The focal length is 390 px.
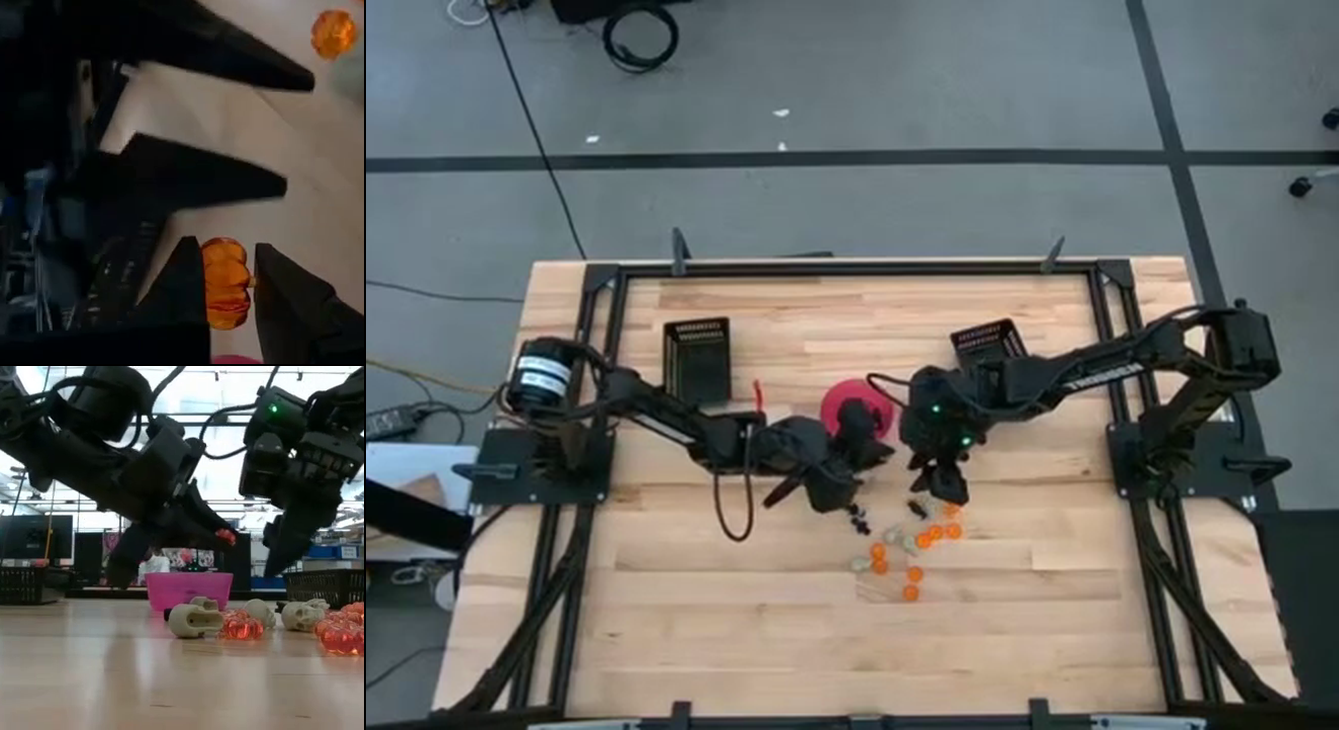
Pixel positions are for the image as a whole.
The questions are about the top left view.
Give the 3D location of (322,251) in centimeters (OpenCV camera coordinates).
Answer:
(6.6, 3.3, 17.6)

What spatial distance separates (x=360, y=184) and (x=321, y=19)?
8.7 centimetres

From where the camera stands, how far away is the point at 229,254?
0.343ft

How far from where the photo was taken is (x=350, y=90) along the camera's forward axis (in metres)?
0.167

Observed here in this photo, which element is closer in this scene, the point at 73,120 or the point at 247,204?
the point at 73,120

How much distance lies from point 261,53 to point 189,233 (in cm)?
17.9

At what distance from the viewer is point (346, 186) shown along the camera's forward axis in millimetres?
172

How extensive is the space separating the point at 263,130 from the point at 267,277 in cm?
16.1

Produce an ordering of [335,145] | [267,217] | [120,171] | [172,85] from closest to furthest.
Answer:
[120,171]
[335,145]
[267,217]
[172,85]

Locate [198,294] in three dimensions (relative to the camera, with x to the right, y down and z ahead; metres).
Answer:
(0.003, 0.021, 0.072)

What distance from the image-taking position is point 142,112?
0.413 metres

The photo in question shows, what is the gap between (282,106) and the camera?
224 mm

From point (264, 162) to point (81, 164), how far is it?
113 mm

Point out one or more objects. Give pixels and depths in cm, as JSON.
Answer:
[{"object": "orange pumpkin trinket", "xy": [224, 283], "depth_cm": 10.2}]

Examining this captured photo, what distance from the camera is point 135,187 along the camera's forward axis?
0.151 m

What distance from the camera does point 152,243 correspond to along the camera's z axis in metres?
0.306

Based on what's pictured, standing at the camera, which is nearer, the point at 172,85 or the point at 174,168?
the point at 174,168

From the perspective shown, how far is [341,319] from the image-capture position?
0.064 metres
